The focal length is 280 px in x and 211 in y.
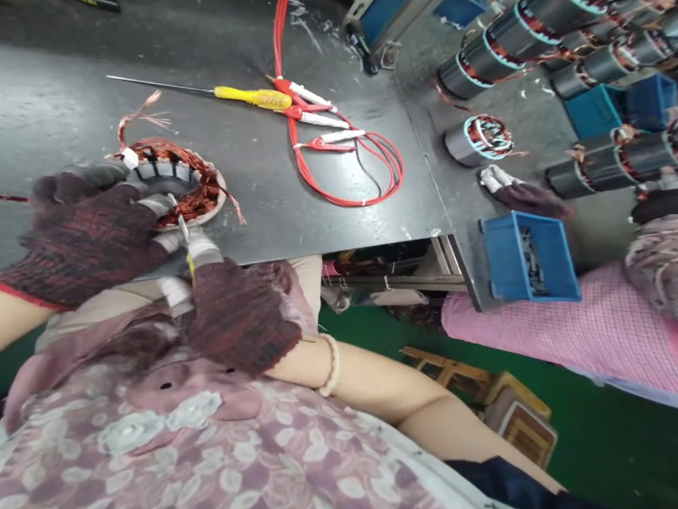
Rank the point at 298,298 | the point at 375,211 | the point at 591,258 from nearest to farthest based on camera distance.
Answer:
the point at 375,211 < the point at 298,298 < the point at 591,258

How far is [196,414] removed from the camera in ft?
0.689

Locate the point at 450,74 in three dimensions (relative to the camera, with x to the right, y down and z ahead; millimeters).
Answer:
(239, -510, 562)

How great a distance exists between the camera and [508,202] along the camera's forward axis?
585 mm

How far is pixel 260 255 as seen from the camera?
1.151 feet

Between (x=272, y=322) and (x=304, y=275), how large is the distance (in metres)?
0.360

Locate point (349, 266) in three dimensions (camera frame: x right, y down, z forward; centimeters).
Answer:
(3.0, 4.8, 92.2)

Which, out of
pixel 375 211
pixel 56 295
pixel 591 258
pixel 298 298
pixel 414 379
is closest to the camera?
pixel 56 295

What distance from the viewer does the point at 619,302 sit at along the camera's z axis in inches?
22.20

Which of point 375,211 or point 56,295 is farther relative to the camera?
point 375,211

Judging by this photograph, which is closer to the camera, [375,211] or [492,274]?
[375,211]

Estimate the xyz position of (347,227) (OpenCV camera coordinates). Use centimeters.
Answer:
(1.0, -5.4, 41.0)

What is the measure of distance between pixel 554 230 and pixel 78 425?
0.728 metres

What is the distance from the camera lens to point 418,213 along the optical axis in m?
0.474

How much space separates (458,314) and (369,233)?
54.9 cm

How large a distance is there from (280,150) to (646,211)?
707 millimetres

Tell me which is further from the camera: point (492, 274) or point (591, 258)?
point (591, 258)

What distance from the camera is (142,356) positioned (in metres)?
0.280

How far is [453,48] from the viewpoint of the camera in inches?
24.68

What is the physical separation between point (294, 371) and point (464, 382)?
1.225m

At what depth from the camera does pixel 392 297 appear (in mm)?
765

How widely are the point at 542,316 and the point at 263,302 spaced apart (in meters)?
0.635

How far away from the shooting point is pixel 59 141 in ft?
0.853
